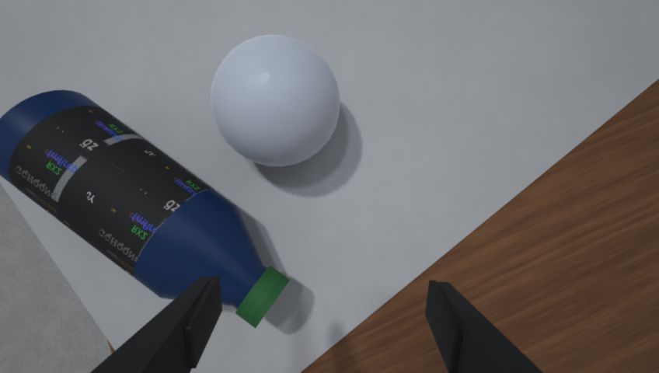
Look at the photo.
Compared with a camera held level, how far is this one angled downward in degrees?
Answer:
~84°.
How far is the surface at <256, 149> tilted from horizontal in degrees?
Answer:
~63°.
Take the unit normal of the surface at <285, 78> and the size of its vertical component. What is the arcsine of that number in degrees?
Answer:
~77°.
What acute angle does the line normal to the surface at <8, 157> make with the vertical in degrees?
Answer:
~23°.
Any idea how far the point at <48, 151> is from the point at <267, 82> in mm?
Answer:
~109 millimeters.
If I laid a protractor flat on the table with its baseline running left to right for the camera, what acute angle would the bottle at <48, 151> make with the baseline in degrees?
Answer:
~36°.
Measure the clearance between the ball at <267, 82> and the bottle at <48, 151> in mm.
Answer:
~24 millimeters.
